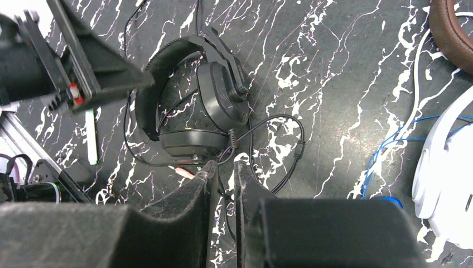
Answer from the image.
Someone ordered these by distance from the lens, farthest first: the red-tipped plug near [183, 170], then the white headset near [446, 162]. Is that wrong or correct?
correct
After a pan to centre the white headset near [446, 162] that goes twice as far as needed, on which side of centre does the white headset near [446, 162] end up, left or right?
left
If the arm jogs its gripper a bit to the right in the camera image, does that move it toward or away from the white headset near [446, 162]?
toward
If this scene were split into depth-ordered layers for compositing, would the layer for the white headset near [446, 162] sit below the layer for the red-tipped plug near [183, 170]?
no
